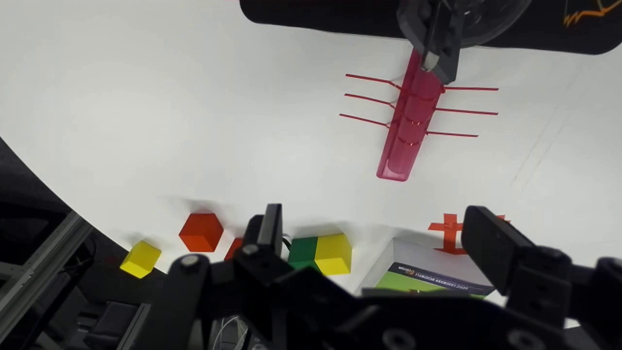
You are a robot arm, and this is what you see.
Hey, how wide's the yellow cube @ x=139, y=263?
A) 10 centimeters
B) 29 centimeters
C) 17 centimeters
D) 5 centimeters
D)
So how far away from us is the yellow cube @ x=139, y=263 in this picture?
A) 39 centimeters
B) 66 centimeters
B)
